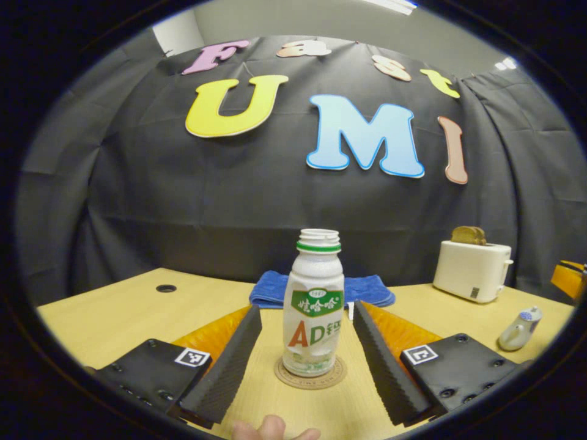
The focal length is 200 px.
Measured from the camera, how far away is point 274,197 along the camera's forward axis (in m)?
0.522

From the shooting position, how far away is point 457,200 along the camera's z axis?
49.6cm

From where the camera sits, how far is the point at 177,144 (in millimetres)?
548

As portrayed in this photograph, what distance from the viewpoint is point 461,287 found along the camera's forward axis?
30.6 centimetres

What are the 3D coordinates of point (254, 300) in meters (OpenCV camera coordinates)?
(-0.086, 0.194, 0.379)

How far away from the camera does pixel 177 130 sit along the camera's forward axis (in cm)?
55.0

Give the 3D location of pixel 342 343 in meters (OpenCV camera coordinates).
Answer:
(0.071, 0.213, 0.235)

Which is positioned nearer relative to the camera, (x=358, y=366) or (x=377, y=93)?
(x=358, y=366)

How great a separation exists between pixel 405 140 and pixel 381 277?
491mm

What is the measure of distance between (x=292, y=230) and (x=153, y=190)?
511 mm

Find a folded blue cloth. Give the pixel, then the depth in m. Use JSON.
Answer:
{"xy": [359, 288], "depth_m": 0.441}

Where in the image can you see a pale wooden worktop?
[118,311]

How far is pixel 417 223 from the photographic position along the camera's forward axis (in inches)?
19.78

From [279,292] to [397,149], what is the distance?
0.560 metres

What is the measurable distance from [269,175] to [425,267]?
571 mm

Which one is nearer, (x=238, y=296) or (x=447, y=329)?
(x=447, y=329)

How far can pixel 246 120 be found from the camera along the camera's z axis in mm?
523

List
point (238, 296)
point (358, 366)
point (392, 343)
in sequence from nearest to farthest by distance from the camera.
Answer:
point (392, 343)
point (358, 366)
point (238, 296)

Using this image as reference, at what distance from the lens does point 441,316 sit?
0.258 m

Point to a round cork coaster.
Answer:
[311,381]
